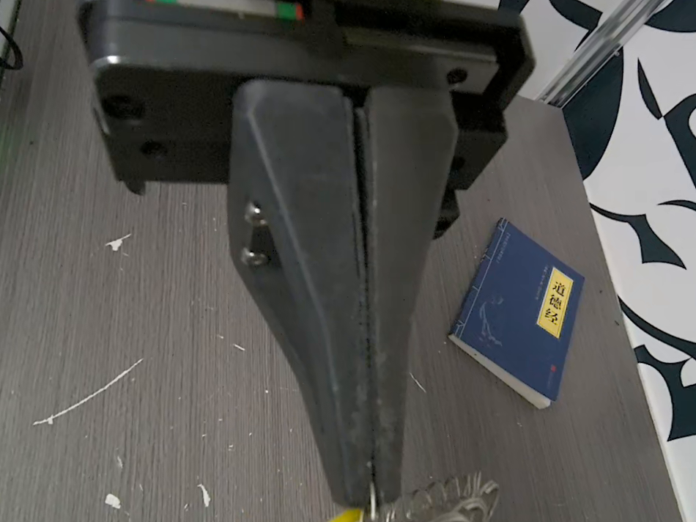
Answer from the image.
If the yellow tag at (x=560, y=285) were shoved to the left across the picture, would it head toward the edge or the middle?
A. the middle
B. the edge

A.

To centre the blue book in view, should the wrist camera pan right or left?
A. right
B. left

A.

